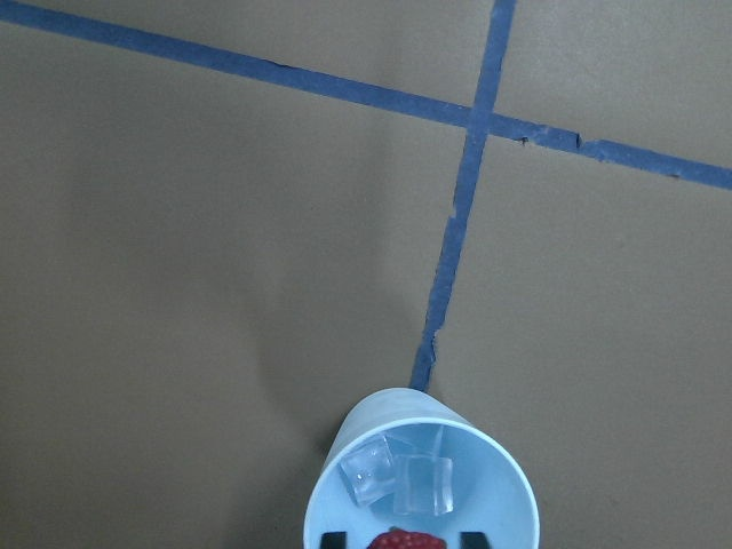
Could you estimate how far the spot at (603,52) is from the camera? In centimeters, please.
25.1 cm.
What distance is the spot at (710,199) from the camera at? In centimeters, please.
It's 25.6 cm away.
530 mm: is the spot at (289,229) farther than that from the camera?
nope
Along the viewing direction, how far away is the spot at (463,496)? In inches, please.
I'd say 8.9 in.
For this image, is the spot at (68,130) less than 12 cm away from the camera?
nope
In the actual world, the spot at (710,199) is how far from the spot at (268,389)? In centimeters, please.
Roughly 23.2 cm.
